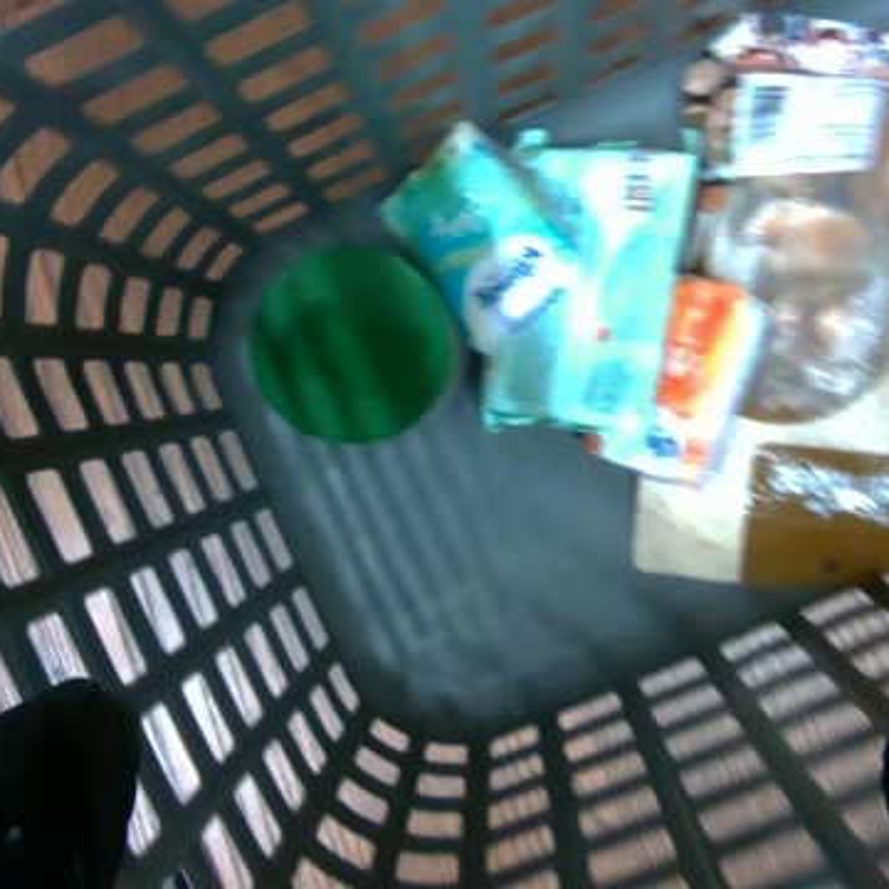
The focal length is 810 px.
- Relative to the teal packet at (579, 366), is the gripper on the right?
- No.
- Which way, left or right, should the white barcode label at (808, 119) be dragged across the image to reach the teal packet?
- Left.
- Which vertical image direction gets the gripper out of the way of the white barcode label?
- Down.
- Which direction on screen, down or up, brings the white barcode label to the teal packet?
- Down.
